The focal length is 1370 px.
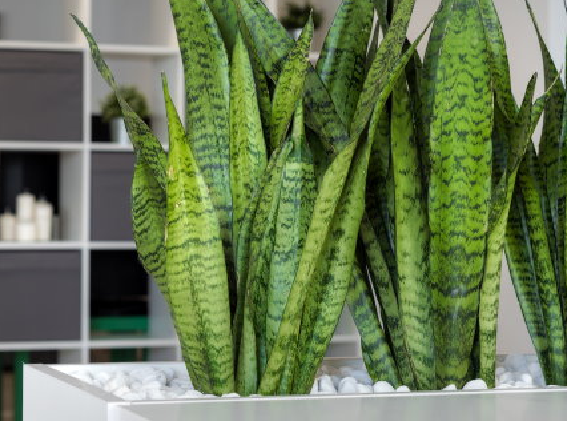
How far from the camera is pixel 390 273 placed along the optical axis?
53.7 inches

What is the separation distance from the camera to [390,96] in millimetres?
1305

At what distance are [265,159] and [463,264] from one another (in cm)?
21

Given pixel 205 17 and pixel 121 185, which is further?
pixel 121 185

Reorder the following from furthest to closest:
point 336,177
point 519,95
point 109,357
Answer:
point 109,357
point 519,95
point 336,177

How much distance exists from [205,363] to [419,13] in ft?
13.1

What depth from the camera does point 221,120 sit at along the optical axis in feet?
4.23

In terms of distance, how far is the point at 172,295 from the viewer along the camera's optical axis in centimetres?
125

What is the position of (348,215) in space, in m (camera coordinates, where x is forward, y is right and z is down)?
(1.25, 0.06, 0.00)

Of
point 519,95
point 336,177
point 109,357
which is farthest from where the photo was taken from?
point 109,357

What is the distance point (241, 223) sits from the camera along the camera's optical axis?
1.29m

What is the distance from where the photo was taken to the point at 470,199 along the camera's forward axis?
4.05ft

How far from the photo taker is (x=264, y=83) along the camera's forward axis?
4.35 feet

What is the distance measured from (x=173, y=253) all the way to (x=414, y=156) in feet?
0.82

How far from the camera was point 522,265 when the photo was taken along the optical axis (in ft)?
4.58

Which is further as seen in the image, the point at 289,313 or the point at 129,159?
the point at 129,159

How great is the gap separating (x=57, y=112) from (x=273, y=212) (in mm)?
3446

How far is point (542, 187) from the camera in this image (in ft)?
4.61

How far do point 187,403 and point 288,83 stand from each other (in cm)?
34

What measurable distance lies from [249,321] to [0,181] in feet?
12.3

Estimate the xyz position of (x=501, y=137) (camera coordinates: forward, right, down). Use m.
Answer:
(1.38, 0.22, -0.07)

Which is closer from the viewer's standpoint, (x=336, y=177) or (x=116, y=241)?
(x=336, y=177)

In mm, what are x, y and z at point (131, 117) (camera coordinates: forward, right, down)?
(1256, -138, -84)
